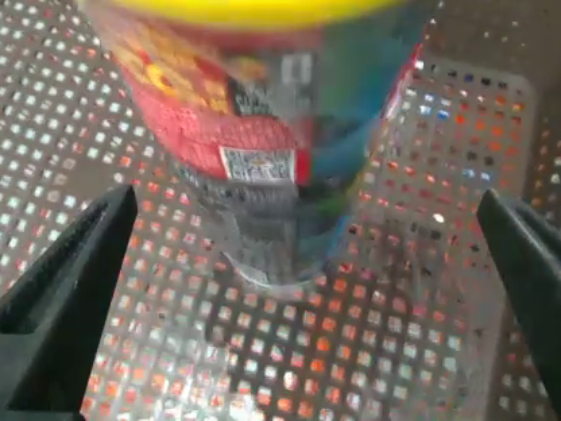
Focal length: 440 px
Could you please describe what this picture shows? A colorful cylindrical container with a yellow top and a printed label stands on a perforated metal surface, between two dark gripper fingers.
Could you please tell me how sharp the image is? The image is rather soft and blurry.
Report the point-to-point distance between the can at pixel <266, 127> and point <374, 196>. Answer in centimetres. 19.7
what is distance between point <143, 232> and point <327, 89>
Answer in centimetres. 20.6
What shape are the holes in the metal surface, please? Roughly square
